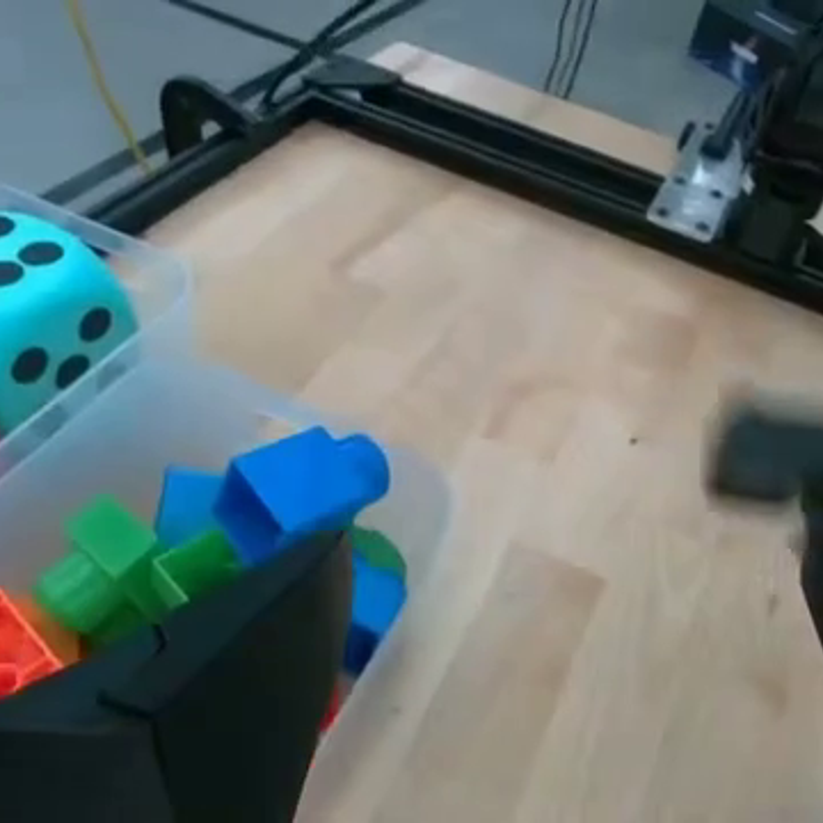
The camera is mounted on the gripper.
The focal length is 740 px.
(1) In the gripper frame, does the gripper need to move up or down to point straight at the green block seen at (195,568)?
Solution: down
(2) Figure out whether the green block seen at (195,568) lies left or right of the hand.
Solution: left
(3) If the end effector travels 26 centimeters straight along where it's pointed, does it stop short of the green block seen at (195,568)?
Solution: no
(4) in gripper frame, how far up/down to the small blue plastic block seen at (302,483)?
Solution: 4.7 centimeters down
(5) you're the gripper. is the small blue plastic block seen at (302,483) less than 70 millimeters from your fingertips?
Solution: no
